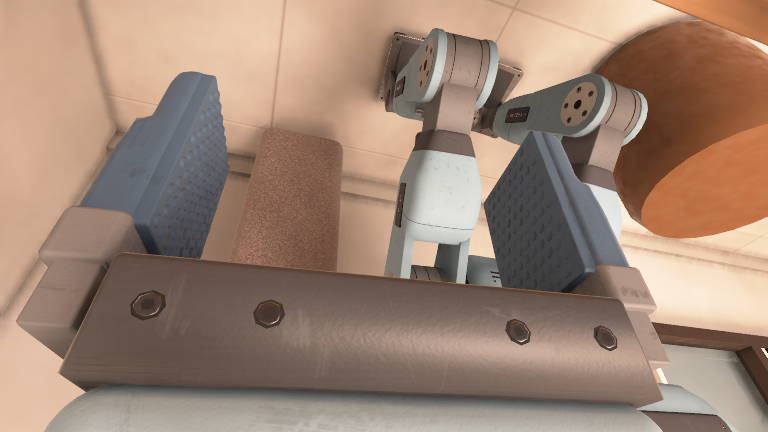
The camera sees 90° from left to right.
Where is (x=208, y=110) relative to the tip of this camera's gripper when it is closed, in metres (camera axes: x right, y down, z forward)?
(-0.043, -0.006, -0.027)

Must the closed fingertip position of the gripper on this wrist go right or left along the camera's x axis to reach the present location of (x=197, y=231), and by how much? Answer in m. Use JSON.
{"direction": "left", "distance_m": 0.047}

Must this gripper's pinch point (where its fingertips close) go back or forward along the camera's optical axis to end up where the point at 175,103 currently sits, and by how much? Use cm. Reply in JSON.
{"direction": "back", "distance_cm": 3.4}

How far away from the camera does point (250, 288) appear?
6.3 centimetres

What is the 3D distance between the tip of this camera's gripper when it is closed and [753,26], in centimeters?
46.4

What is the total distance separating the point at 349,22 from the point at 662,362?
3.899ft

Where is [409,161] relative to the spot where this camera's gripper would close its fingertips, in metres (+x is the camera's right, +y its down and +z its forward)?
(0.053, -0.084, 0.619)

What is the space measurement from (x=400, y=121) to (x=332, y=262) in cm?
60.8

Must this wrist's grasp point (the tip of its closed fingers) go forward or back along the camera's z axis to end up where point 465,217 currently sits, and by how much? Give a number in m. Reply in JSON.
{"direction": "forward", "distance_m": 0.550}

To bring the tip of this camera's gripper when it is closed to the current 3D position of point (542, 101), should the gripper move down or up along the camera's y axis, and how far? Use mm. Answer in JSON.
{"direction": "up", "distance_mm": 250}

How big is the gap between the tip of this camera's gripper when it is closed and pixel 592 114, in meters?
0.775

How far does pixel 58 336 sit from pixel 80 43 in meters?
1.366

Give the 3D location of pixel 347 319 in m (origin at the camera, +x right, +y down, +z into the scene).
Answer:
(-0.006, 0.017, 0.064)

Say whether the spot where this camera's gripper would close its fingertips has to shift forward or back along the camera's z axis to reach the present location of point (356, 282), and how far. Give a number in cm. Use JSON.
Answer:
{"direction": "back", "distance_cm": 6.1}

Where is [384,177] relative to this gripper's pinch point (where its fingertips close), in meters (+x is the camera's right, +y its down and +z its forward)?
(0.006, -0.137, 1.457)

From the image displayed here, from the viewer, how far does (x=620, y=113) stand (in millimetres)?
761

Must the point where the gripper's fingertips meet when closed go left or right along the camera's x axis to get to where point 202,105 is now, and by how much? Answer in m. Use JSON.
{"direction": "left", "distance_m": 0.043}

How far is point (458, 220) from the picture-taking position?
67.9cm

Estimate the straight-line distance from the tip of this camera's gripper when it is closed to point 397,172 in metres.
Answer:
1.447

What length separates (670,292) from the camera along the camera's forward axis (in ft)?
5.795
